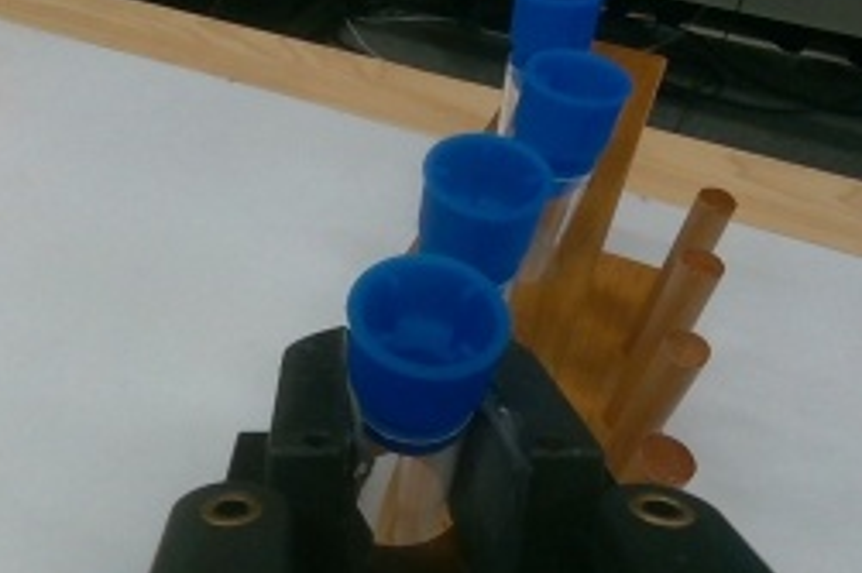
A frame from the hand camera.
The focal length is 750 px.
1. Could a parallel gripper set to 0.03 m close around the blue cap?
yes
2. Tell me the distance between the camera and the blue cap. I need it in m. Roughly is fine. Digits only.
0.08
